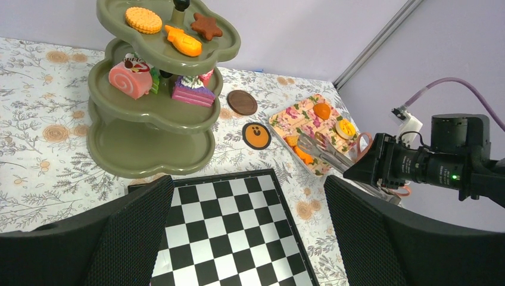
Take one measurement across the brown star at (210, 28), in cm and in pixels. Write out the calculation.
True size ≈ 4.8 cm
Opposite edges: (191, 23), (222, 32)
Apparent size = √((222 − 191)² + (32 − 23)²) = 32 px
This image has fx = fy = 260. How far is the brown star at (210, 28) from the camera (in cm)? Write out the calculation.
Depth = focal length × true size ÷ apparent size = 260 × 4.8 ÷ 32 = 39.0 cm
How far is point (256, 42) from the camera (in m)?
0.74
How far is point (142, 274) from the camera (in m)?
0.10
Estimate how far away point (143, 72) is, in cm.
39.8
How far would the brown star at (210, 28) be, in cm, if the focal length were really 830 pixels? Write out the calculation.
Depth = focal length × true size ÷ apparent size = 830 × 4.8 ÷ 32 = 124.5 cm
